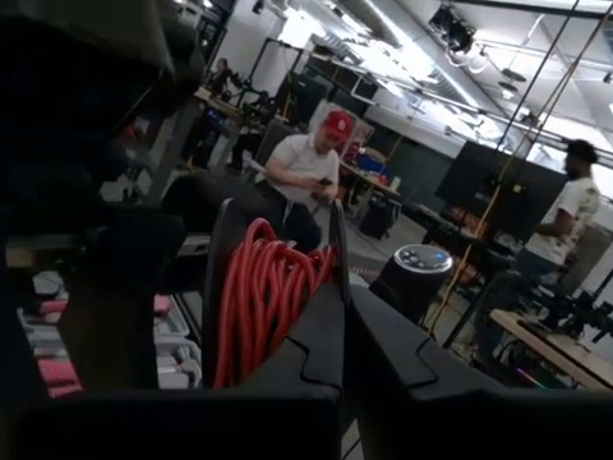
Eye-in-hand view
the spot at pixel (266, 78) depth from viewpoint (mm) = 5045
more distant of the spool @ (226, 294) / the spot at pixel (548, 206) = spot at pixel (548, 206)
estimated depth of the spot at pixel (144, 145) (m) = 2.958
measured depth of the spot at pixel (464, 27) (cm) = 462.9
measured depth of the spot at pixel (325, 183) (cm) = 264.4
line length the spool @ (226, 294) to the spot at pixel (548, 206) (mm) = 2435
